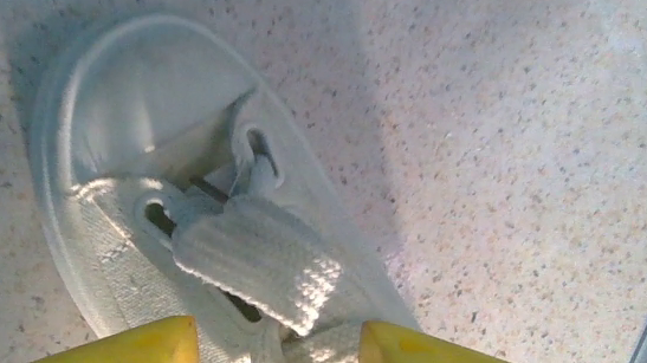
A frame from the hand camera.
In the left-right direction, how far is the sneaker at (189,200) from the fingers? Report lengths in cm.
Left by 2.7 centimeters.
From the wrist camera's point of view, how high or low is the sneaker at (189,200) relative to the gripper's aim? Report lengths in cm.
Up by 0.3 centimeters.
Tell me how much farther the gripper must advance to line up with the sneaker at (189,200). Report lengths in cm.
Approximately 5.3 centimeters.
